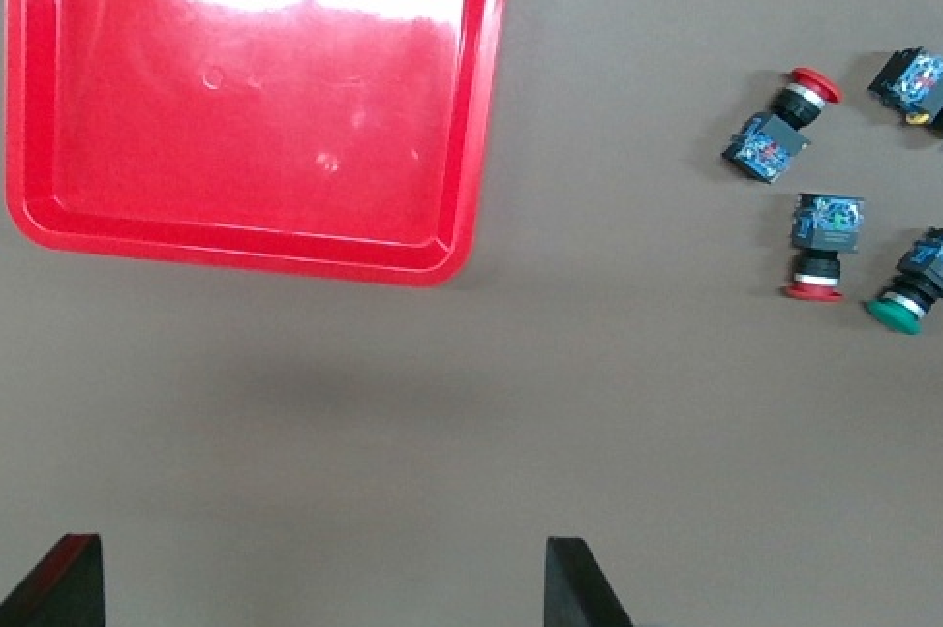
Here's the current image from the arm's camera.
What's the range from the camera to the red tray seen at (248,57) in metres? 0.534 metres
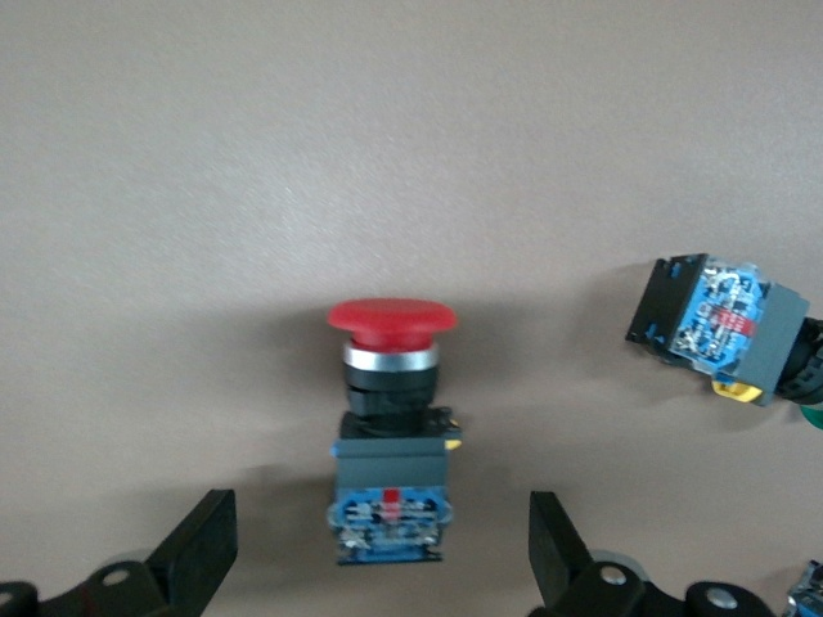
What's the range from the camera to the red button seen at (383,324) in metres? 0.140 metres
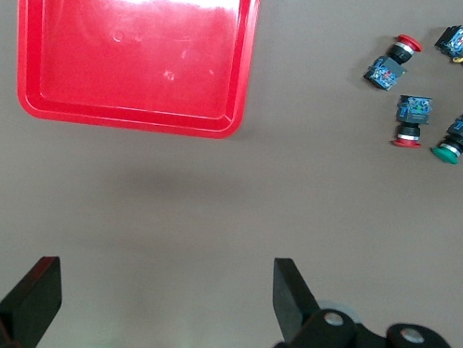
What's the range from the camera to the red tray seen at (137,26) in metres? 0.530 metres
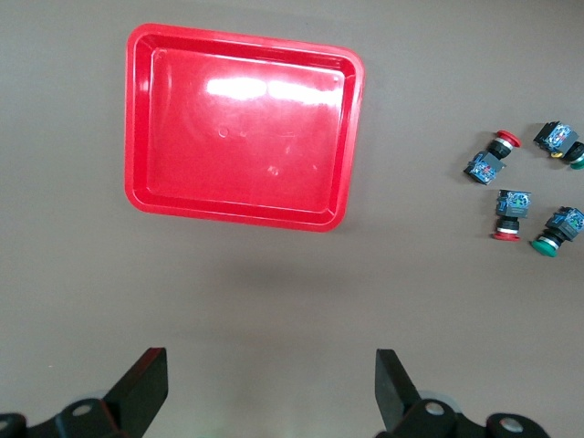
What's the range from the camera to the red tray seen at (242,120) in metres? 0.530 metres
